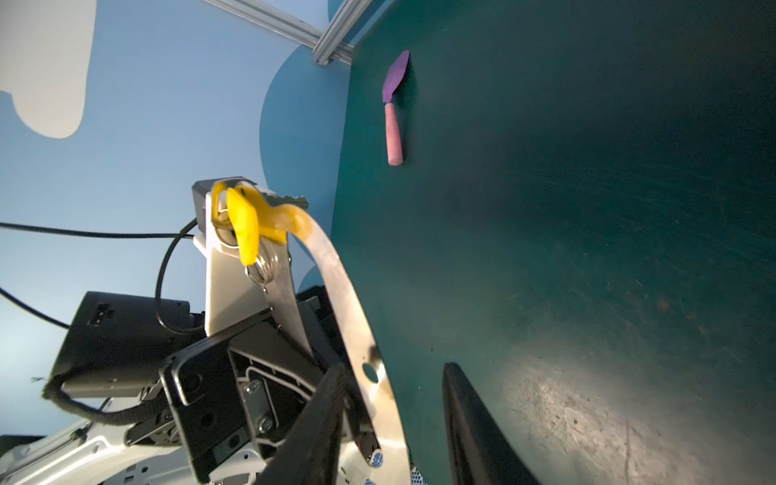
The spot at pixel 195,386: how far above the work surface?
The spot at pixel 195,386 is 25.3 cm above the work surface.
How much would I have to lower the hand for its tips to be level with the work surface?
The fingertips are 19.6 cm off the work surface.
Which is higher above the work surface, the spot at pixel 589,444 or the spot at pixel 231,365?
Of the spot at pixel 589,444 and the spot at pixel 231,365, the spot at pixel 231,365 is higher.
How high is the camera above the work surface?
The camera is 24.9 cm above the work surface.
